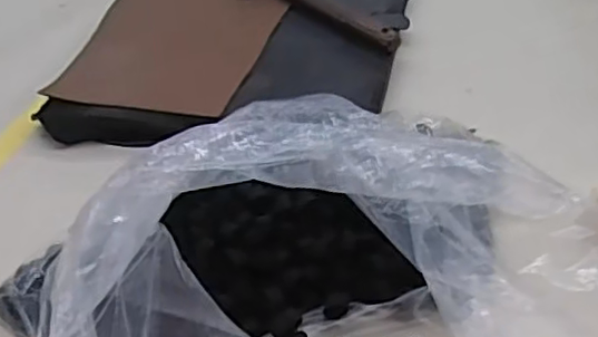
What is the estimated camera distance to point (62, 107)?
55.0cm

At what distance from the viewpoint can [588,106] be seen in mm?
555

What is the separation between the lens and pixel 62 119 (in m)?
0.540

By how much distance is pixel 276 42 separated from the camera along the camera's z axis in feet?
2.008

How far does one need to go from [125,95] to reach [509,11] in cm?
37.2

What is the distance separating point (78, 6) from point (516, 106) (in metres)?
0.437

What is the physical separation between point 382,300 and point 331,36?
0.300 meters

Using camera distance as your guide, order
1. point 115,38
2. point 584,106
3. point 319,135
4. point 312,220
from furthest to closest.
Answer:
point 115,38 → point 584,106 → point 312,220 → point 319,135

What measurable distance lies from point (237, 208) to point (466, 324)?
0.504 ft

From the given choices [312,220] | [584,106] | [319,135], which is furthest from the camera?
[584,106]

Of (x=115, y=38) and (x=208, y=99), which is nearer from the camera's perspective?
(x=208, y=99)

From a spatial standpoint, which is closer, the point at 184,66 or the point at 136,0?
the point at 184,66

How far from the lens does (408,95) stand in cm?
58.9

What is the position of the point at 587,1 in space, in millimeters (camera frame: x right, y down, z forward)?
(284, -164, 672)

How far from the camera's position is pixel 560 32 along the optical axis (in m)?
0.633

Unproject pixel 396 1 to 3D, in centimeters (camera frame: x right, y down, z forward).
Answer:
(9.6, -16.3, 67.6)

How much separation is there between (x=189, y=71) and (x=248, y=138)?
1.101 ft

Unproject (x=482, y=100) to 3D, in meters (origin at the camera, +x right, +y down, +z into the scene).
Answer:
(0.153, -0.056, 0.574)

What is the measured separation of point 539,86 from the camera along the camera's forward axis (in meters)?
0.579

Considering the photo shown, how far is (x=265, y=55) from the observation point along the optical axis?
1.970 ft

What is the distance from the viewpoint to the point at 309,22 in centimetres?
63.8

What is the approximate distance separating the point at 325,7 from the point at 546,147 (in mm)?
248

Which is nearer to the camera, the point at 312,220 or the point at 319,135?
the point at 319,135
